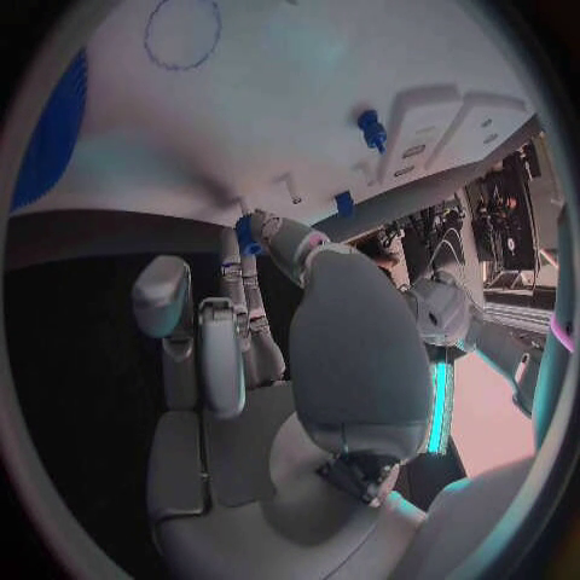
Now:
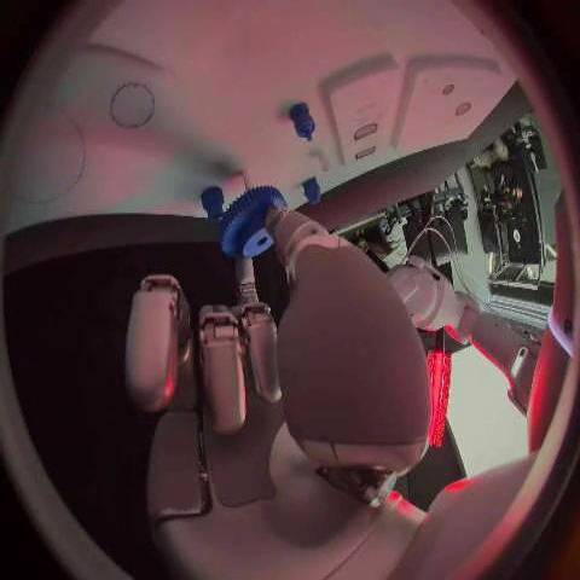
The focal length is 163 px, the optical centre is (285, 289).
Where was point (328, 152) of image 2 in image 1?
[371, 167]
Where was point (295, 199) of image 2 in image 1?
[323, 212]
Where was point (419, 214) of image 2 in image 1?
[421, 227]
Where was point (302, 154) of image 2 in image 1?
[348, 166]
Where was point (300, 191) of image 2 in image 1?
[332, 204]
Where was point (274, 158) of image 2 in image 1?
[324, 166]
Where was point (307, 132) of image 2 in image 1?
[378, 143]
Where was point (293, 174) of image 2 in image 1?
[331, 186]
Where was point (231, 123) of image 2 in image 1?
[301, 112]
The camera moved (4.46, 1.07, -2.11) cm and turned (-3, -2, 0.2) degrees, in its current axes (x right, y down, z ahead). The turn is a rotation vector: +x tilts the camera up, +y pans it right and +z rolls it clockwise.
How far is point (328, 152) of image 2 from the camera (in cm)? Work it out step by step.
Match in image 1: (371, 167)
Lens distortion: too large to triangulate
Depth by eye ≈ 14.3 cm
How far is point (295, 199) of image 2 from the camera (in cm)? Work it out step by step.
Match in image 1: (323, 212)
Lens distortion: too large to triangulate
Depth by eye ≈ 23.7 cm
